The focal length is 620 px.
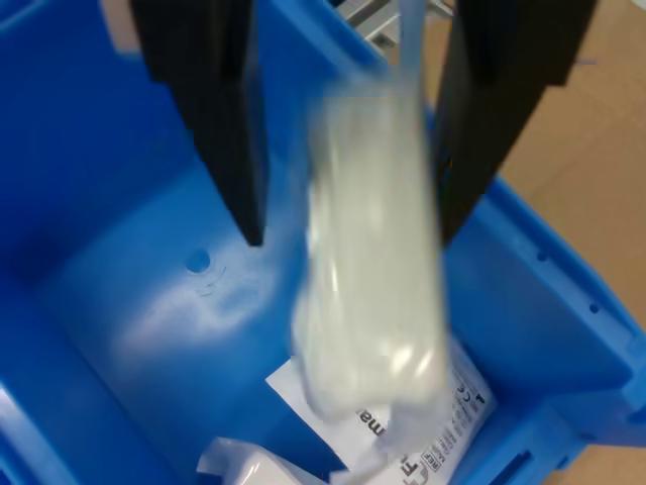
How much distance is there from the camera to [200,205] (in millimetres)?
310

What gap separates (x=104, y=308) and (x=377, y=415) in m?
0.137

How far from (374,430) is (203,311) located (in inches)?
4.12

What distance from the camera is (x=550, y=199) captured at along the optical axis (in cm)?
33.0

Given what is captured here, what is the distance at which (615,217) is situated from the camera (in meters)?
0.322

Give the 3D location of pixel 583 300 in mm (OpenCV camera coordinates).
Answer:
(73, 17, 177)

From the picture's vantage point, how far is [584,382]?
19.6 cm

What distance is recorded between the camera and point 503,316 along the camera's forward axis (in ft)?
0.706

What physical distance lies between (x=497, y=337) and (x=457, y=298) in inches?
0.79

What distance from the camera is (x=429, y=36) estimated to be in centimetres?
38.7

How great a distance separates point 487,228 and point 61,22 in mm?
156

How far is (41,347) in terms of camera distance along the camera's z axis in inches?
9.25

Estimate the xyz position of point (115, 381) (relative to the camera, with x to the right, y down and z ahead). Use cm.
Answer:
(-9.2, 6.1, 27.5)

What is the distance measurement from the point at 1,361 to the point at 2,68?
0.096 m

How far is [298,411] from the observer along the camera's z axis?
23.0 centimetres

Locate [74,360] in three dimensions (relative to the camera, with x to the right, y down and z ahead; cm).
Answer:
(-10.4, 4.9, 26.1)

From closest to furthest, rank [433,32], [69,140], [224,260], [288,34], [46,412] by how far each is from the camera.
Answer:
[46,412] → [288,34] → [69,140] → [224,260] → [433,32]

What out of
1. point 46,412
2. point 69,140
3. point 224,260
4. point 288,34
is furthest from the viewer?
point 224,260

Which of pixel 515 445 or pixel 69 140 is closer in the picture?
pixel 515 445

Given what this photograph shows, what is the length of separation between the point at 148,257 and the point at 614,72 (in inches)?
11.01

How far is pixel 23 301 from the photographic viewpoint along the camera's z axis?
0.877ft

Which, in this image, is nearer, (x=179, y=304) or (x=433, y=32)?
(x=179, y=304)

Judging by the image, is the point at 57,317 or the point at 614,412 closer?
the point at 614,412
